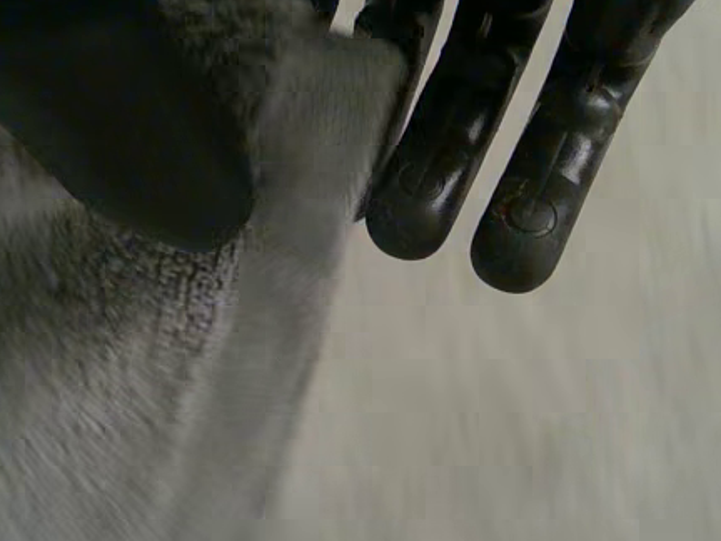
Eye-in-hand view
Distance of the point at x=352, y=2 from the lens (centimeters)? Answer in JSON. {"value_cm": 55.1}
How far does the point at x=352, y=2 sit from the point at x=658, y=396 (centimeters)? Answer in JSON. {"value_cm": 43.6}
How far is the point at x=608, y=164 to the point at x=418, y=446 (centimeters)? Answer in JSON. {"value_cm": 30.3}
Let me know the depth of the point at x=695, y=485. I need it in centimeters. Answer in JSON. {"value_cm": 61.8}
